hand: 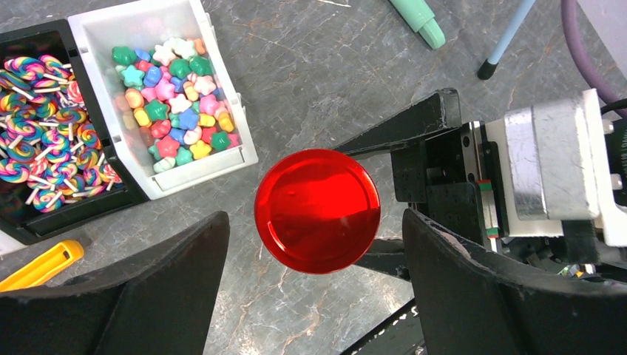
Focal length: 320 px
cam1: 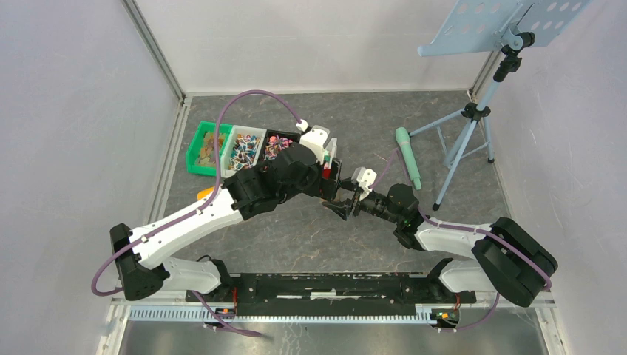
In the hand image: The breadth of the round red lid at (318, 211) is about 6.2cm.
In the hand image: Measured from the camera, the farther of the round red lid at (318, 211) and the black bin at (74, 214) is the black bin.
